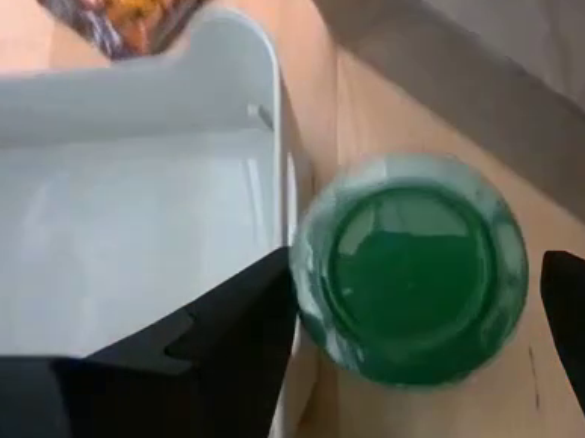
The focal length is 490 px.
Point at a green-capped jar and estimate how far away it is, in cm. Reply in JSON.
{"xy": [408, 269], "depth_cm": 9.1}
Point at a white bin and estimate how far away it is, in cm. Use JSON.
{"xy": [73, 236], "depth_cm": 21.2}
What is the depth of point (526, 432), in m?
0.18
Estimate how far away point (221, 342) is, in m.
0.07
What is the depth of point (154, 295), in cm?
20.3
